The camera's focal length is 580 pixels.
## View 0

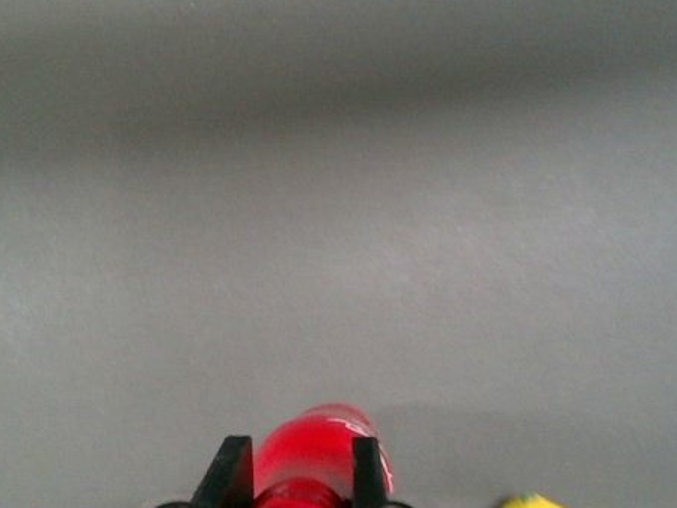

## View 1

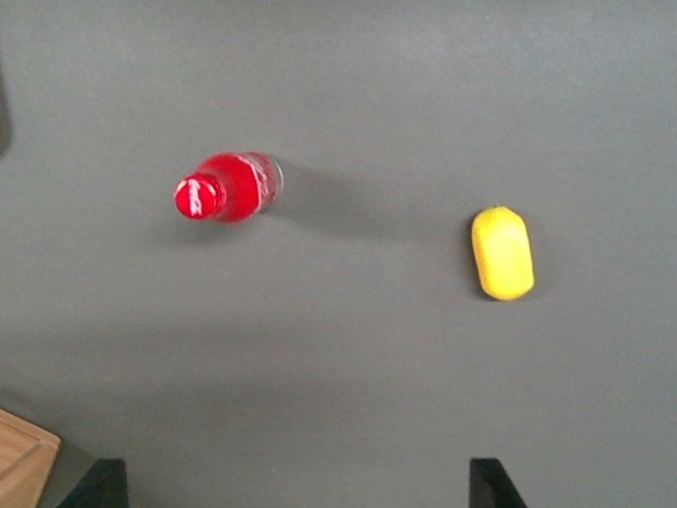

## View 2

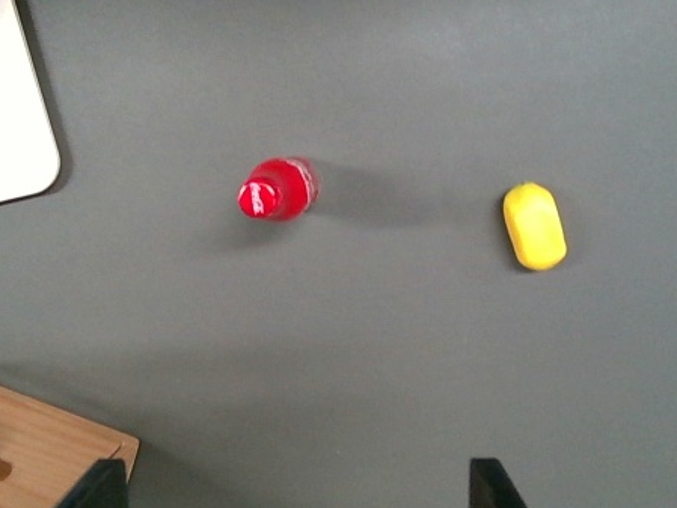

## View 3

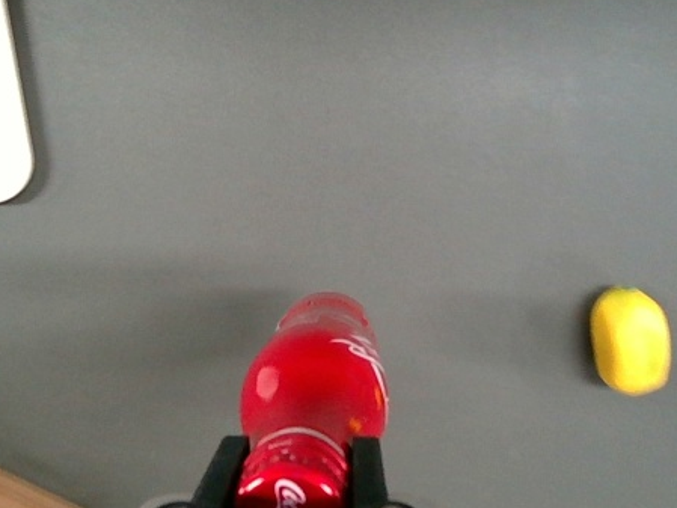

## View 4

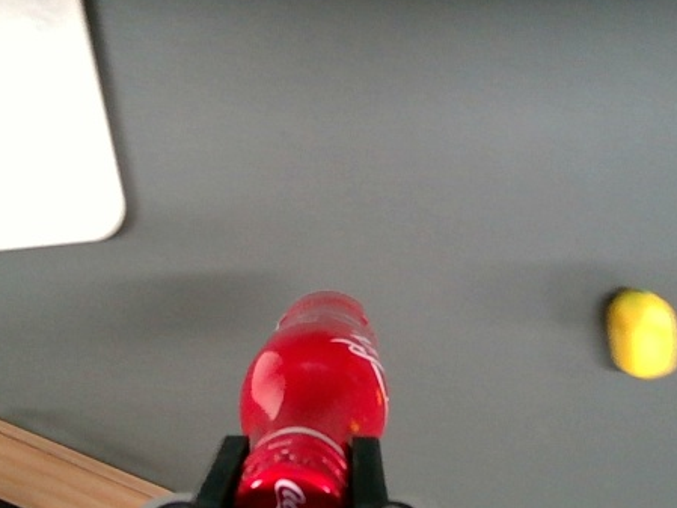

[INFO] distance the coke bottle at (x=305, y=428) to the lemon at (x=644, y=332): 0.440 metres
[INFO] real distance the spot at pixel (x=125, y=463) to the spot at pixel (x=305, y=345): 0.495 metres
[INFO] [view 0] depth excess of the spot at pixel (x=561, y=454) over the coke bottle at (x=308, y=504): 0.220 metres
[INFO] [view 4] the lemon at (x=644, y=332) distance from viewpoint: 0.487 metres
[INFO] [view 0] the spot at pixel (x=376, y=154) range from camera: 0.377 metres
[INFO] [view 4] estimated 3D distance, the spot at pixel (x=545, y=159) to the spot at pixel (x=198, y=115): 0.295 metres
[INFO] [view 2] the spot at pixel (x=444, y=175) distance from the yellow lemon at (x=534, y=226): 0.099 metres
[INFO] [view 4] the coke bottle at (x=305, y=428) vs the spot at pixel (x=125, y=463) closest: the coke bottle at (x=305, y=428)
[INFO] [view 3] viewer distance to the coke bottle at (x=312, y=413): 0.156 metres
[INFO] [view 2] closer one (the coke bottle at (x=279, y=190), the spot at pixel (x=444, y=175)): the coke bottle at (x=279, y=190)
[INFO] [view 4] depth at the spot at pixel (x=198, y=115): 0.491 metres
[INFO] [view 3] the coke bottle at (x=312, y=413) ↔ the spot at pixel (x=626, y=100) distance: 0.375 metres
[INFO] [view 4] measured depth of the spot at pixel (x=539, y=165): 0.496 metres
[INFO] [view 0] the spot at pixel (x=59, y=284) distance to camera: 0.370 metres
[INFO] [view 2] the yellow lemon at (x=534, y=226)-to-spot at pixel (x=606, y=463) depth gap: 0.080 metres
